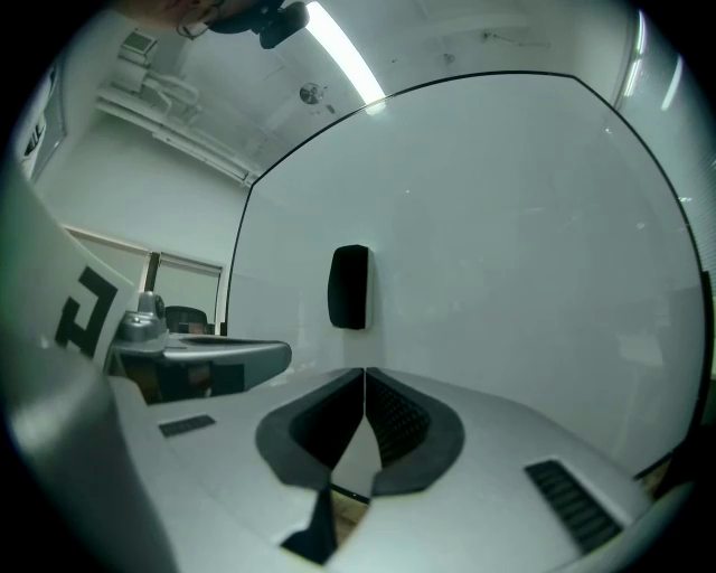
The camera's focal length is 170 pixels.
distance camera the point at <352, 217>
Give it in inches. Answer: It's roughly 10.6 in from the lens.
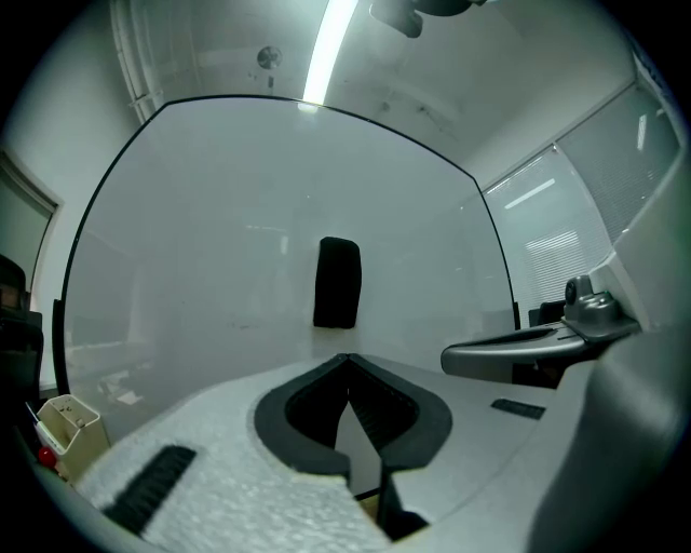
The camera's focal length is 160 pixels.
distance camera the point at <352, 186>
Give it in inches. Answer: It's roughly 10.7 in from the lens.
